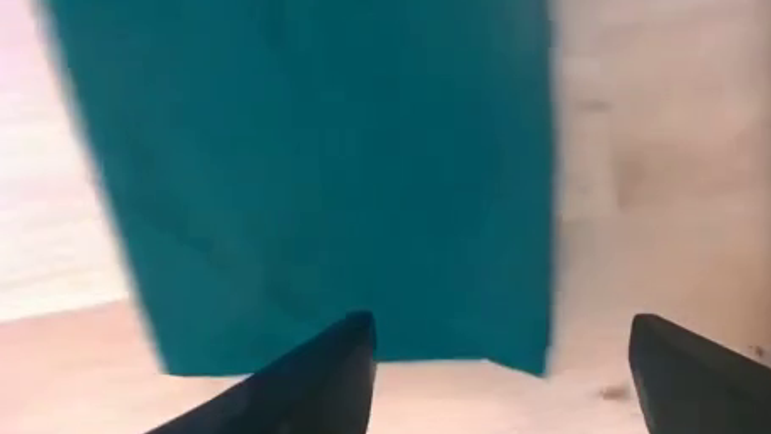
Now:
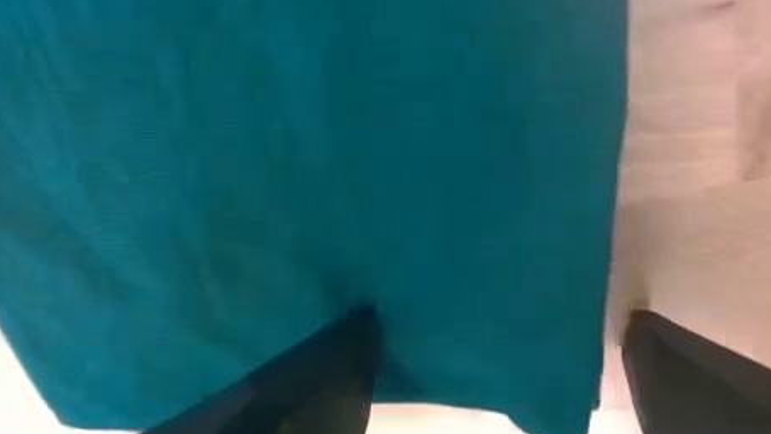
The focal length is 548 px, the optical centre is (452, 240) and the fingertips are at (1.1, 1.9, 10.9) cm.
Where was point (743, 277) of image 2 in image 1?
[621, 275]
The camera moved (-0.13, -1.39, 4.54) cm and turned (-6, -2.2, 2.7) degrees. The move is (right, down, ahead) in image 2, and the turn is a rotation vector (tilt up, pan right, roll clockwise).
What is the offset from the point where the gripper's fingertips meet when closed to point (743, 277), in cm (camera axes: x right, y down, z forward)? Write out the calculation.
In image 1: (621, 275)
Lens distortion: small
Without the rotation = (621, 275) rotated by (6, 2.2, -2.7) degrees = (644, 209)
Parallax in x = 644 − 743 = -99 px
Pixels from centre = 644 − 452 = 192 px
Depth = (focal length × move right − pixels from centre × move ahead) / parallax = (548 × (-0.13) − 192 × 4.54) / (-99) = (-71.24 − 871.68) / (-99) = -942.92 / (-99) = 9.5 cm
Right of the camera = (x − centre x) × depth / focal length = (743 − 452) × 9.5 / 548 = 5.0 cm
Down from the camera = (y − centre y) × depth / focal length = (277 − 240) × 9.5 / 548 = 0.6 cm
From the fingertips = (right, down, depth) − fingertips = (5.0, 0.6, 9.5) − (1.1, 1.9, 10.9) = (3.9, -1.3, -1.4) cm
Between the fingers? maybe
